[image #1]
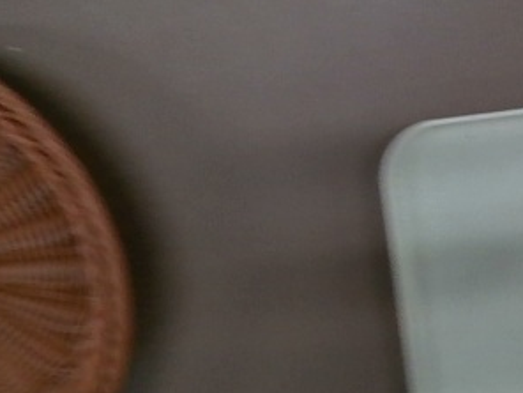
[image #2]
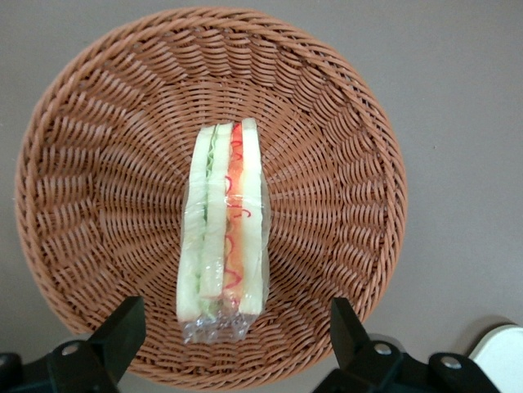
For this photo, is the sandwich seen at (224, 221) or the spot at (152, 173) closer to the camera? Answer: The sandwich seen at (224, 221).
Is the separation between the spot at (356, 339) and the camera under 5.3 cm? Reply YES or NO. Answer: NO.
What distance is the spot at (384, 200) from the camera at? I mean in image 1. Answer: 40.6 cm.
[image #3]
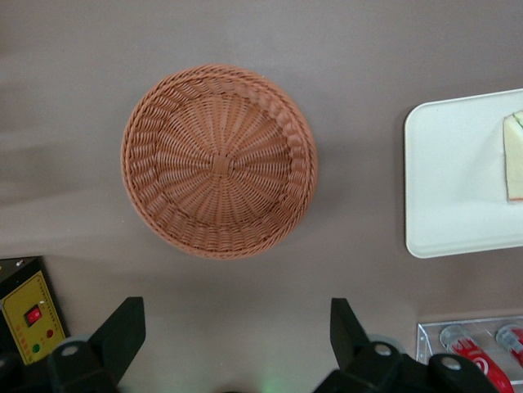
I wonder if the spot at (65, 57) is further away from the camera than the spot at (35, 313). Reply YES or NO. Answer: NO.
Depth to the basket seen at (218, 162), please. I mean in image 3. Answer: 51.0 cm.
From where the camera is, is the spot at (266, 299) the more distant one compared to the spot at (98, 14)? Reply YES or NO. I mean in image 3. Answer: YES.
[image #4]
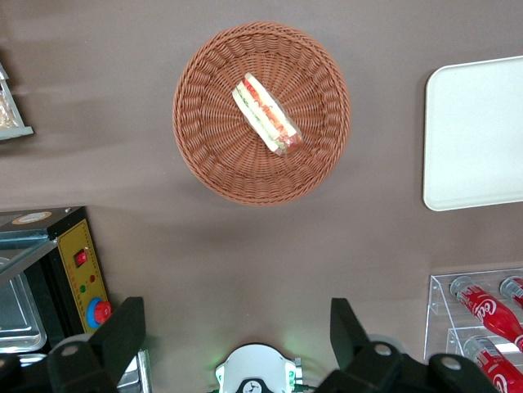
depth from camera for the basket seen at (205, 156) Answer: 57.3 cm.
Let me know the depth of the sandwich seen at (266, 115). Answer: 47.5 cm.
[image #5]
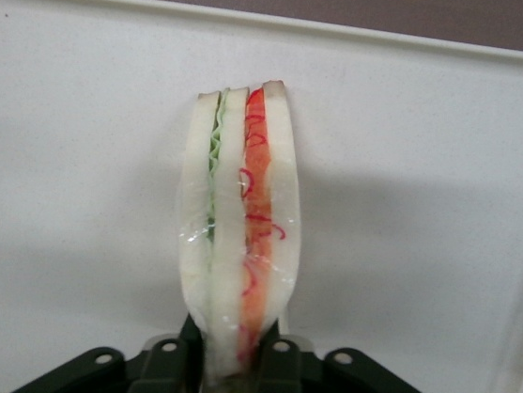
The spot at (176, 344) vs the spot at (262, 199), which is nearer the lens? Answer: The spot at (176, 344).
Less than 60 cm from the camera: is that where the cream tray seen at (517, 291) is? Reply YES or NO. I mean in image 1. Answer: YES.
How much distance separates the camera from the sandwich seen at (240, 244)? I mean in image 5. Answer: 13.5 cm.
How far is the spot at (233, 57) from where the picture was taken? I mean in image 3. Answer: 47.1 cm.
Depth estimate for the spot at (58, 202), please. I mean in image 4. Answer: 62.4 cm.
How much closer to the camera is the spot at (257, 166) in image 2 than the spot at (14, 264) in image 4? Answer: 23.0 cm.
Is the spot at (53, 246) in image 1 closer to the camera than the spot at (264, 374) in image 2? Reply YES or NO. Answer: NO.
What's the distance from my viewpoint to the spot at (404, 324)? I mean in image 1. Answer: 42.4 cm.
